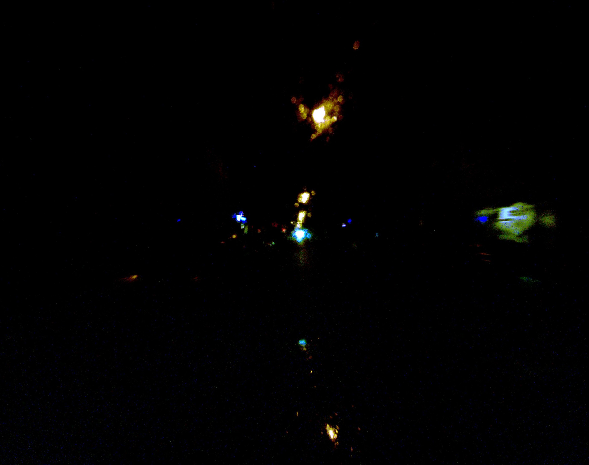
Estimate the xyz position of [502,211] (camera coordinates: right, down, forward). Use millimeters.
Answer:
(10844, -1208, 10859)

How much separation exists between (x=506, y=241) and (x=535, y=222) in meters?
1.51

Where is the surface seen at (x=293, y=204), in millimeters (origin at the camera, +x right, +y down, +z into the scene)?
(-357, -6171, 42045)

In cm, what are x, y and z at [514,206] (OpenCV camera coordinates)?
(953, -123, 899)

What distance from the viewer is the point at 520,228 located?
342 inches

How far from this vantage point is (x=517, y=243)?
8765 millimetres

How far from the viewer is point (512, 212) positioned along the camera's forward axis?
1085cm

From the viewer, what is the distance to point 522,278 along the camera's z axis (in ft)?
14.1

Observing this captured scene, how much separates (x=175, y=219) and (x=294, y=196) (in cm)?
3507

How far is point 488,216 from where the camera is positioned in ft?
33.4

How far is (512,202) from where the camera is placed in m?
8.90

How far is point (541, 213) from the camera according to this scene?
839 cm

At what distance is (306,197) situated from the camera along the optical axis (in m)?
39.6

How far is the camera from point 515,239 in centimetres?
889
